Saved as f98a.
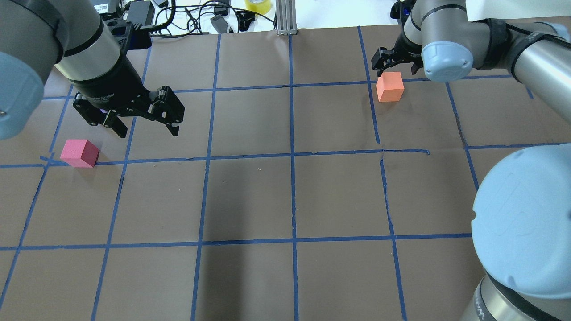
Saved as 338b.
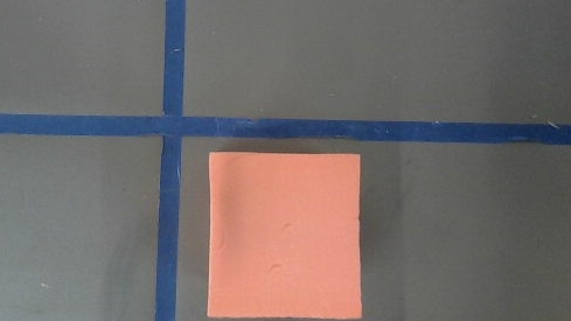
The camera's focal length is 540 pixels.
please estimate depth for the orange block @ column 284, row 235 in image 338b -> approximately 20.5 cm
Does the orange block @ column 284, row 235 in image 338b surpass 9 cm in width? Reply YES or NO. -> NO
